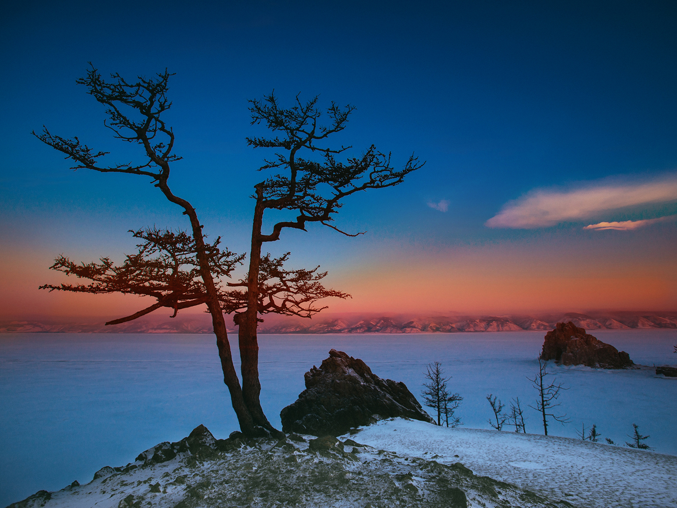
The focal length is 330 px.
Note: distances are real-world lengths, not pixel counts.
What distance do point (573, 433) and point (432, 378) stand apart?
2148 cm

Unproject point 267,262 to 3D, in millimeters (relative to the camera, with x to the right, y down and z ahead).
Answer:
(-2417, 275, 11360)

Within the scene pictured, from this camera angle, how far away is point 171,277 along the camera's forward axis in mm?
8655

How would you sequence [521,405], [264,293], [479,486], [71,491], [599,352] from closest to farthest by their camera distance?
[479,486], [71,491], [264,293], [521,405], [599,352]

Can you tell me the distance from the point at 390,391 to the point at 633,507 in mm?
14507

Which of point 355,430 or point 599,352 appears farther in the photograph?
point 599,352

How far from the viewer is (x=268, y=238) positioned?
11123mm

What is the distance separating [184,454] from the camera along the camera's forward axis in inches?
323

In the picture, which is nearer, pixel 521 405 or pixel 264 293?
pixel 264 293

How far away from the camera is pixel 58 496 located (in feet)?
23.4

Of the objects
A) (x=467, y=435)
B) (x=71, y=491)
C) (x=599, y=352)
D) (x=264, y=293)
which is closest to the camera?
(x=71, y=491)

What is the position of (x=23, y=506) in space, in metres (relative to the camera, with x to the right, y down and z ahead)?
(-6.03, 4.84, 6.49)

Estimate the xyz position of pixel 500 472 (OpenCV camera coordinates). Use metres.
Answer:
(4.07, 5.51, 8.36)

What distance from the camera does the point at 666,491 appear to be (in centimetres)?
703

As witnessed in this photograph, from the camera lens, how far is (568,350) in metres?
68.2

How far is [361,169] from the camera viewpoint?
1035 centimetres

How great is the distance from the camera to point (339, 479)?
21.1ft

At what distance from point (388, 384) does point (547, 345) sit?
70035mm

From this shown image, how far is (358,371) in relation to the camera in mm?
20146

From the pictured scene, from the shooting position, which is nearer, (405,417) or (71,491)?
(71,491)

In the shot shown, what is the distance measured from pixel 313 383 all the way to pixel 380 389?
389 centimetres

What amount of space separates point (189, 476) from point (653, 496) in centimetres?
958

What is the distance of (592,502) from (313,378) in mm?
14397
